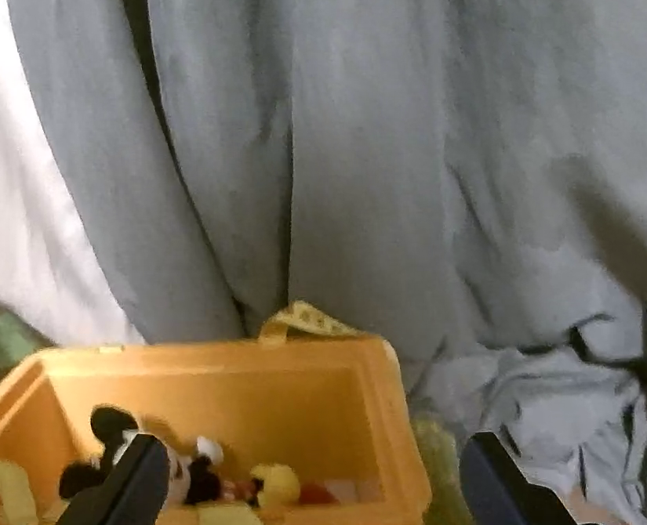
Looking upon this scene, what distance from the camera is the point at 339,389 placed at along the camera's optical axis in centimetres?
35.9

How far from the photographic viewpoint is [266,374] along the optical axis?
1.160 feet

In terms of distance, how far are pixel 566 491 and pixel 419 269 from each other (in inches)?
9.69

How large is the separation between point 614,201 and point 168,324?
357mm

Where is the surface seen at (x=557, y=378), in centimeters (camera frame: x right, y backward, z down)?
(21.1, -38.9, 10.0)

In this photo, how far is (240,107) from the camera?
0.332 m

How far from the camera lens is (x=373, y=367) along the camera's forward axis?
1.075ft

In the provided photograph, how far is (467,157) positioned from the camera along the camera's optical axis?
0.379 metres

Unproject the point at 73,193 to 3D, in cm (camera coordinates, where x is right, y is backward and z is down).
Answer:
(-21.8, -38.1, -6.5)

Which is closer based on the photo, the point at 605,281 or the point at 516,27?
the point at 516,27

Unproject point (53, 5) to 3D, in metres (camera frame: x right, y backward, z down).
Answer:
(-0.200, -0.287, -0.201)

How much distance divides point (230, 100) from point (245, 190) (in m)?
0.068

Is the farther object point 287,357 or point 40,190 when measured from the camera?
point 40,190

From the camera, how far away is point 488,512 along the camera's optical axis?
8.5 cm

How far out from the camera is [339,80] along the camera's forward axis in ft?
0.984

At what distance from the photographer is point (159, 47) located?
309 mm

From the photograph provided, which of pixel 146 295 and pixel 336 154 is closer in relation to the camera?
pixel 336 154

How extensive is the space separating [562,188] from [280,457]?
11.92 inches

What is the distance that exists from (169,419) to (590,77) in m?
0.397

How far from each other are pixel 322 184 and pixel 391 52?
0.103m

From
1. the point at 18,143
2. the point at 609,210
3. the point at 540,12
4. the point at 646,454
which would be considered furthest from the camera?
the point at 18,143

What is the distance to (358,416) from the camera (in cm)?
33.2

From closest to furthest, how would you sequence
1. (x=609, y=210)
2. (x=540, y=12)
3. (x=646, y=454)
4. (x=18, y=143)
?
1. (x=540, y=12)
2. (x=609, y=210)
3. (x=646, y=454)
4. (x=18, y=143)
